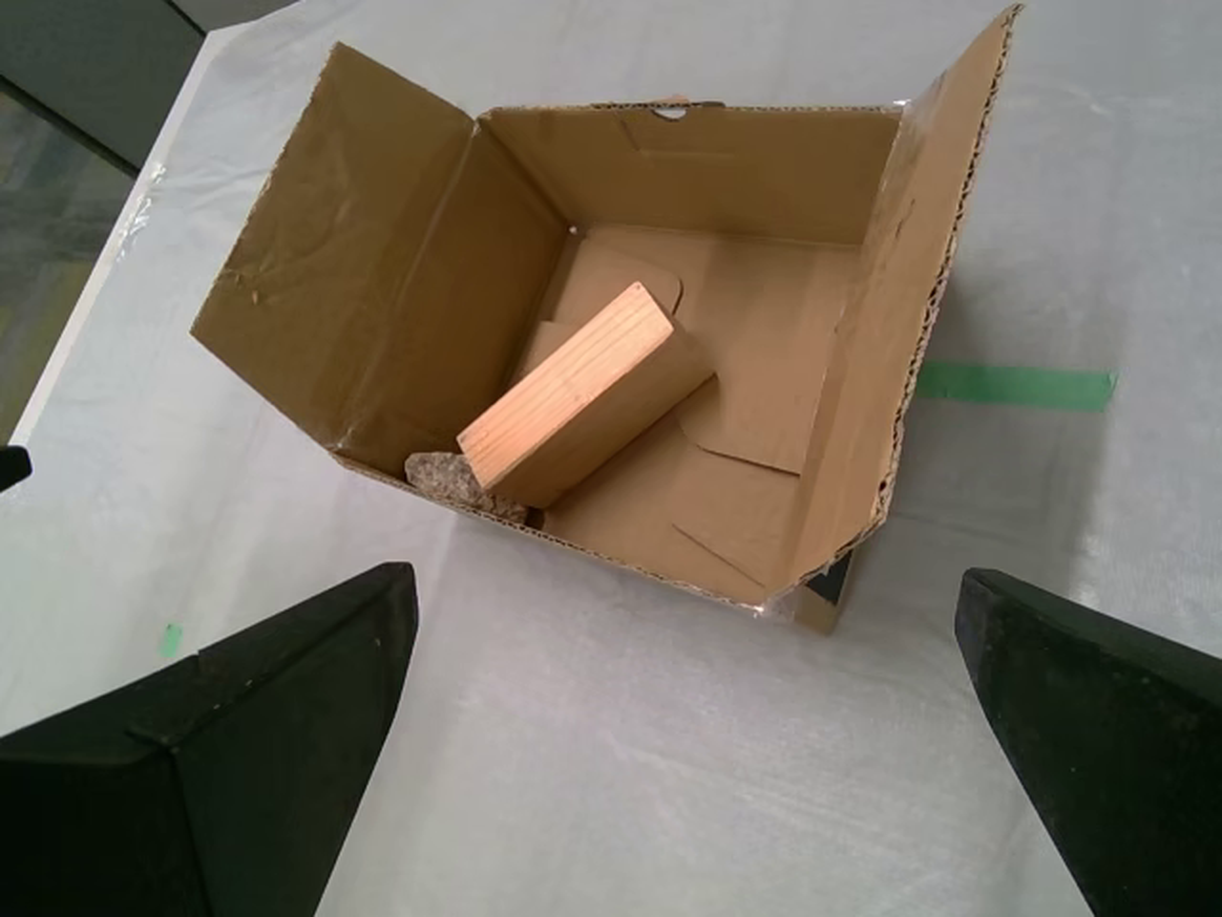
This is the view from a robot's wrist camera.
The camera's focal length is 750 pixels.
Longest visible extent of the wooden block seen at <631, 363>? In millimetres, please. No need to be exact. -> 121 millimetres
